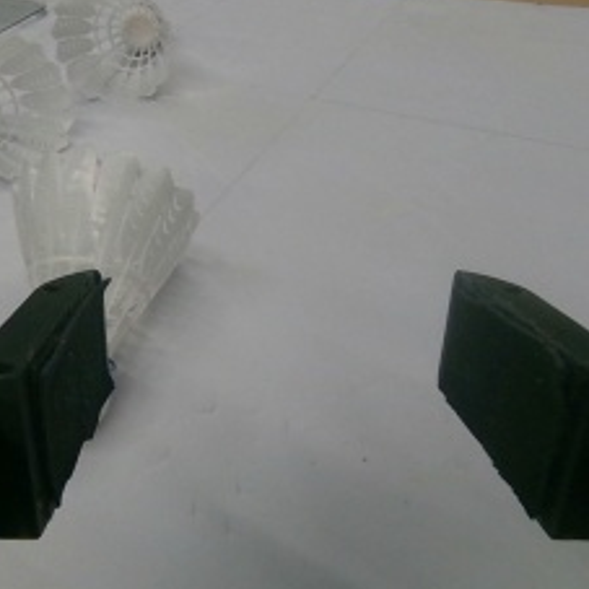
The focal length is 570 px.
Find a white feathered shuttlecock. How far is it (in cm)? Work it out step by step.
Position in the image: (107, 214)
Edges: (22, 176), (164, 280)
Size in the image = sqrt((164 - 22)**2 + (280 - 176)**2) = 176 px
Actual size ~ 5.4 cm
Distance = focal length * actual size / size in the image = 570 * 5.4 / 176 = 17.5 cm
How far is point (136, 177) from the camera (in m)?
0.167
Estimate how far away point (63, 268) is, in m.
0.162
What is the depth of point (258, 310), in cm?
19.4
